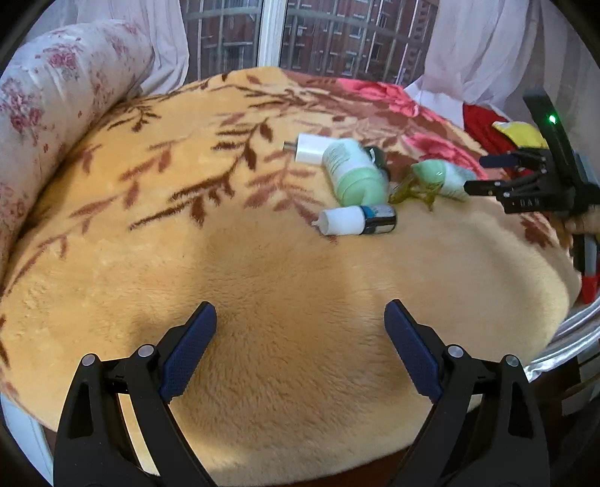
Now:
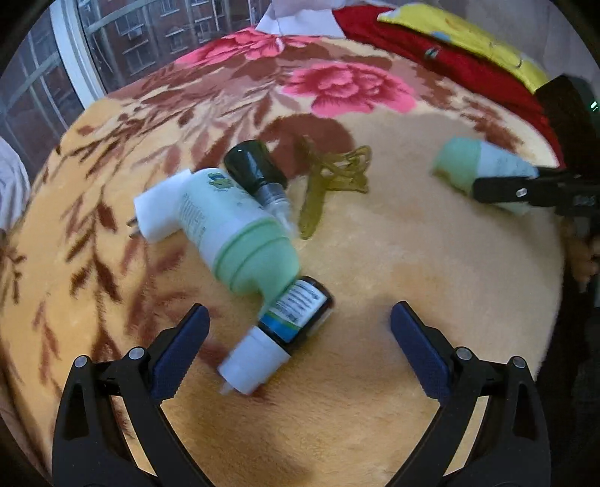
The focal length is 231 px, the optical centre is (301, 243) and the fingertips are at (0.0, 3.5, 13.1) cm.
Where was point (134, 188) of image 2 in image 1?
[293, 131]
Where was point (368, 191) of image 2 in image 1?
[432, 210]
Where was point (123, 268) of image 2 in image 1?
[266, 159]
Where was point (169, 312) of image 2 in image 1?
[289, 192]
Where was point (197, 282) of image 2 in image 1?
[315, 189]
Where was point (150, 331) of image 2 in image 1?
[267, 192]
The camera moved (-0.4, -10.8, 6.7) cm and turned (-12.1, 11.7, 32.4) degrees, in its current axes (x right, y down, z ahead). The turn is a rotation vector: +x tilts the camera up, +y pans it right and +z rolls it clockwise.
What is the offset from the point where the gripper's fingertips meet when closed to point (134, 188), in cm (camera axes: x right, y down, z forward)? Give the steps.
Match in image 1: (293, 131)
Lens distortion: large, but it mostly cancels out here
With the camera's turn undone = (293, 131) rotated by (12.1, -11.7, -32.4) degrees = (156, 98)
Shift in y = 98 - 188 = -90 px
Pixels from centre = 98 - 243 = -145 px
Depth = (focal length * move down - pixels from centre * move ahead) / shift = (231 * (-10.8) - (-145) * 6.7) / (-90) = (-2494.8 - (-971.5)) / (-90) = -1523.3 / (-90) = 16.9 cm
Right of the camera ~ -15.5 cm
Down from the camera ~ -5.1 cm
From the fingertips = (right, down, depth) - fingertips = (-15.5, -5.1, 16.9) - (0.0, 3.5, 13.1) = (-15.5, -8.6, 3.8) cm
If I closed now, would that point be between the fingertips? no
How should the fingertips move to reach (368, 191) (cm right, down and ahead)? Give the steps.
Match in image 1: (432, 210)
Lens distortion: too large to triangulate
Depth ~ 16.6 cm
Right of the camera ~ 5.0 cm
Down from the camera ~ -3.9 cm
From the fingertips = (right, down, depth) - fingertips = (5.0, -3.9, 16.6) - (0.0, 3.5, 13.1) = (5.0, -7.4, 3.5) cm
If I closed now, would that point be between the fingertips? no
